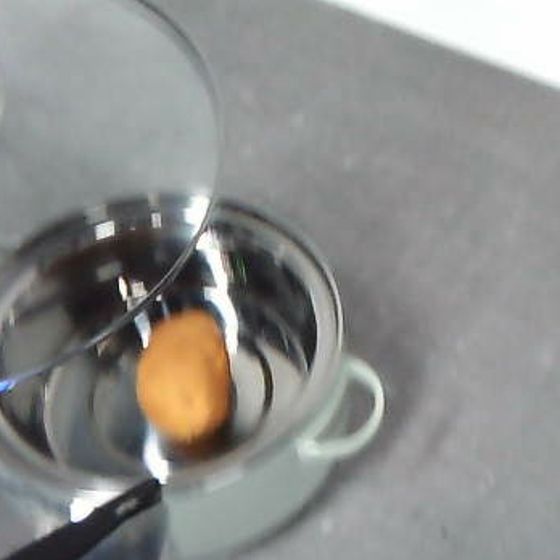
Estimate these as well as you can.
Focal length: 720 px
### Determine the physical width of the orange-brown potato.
6.3 cm

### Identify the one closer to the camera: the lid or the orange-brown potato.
the orange-brown potato

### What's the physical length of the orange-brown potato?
9.9 cm

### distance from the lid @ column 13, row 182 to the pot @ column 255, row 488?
45.5 cm

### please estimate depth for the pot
43.7 cm

